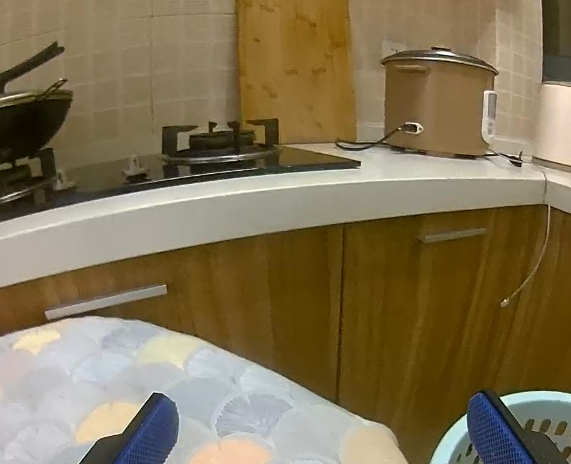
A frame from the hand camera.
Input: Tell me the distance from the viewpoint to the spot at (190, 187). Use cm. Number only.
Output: 43.1
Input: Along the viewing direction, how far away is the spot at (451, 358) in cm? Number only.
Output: 65.4
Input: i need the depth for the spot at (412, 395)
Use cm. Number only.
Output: 63.9
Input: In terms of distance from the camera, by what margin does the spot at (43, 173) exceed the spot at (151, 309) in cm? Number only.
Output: 16.8
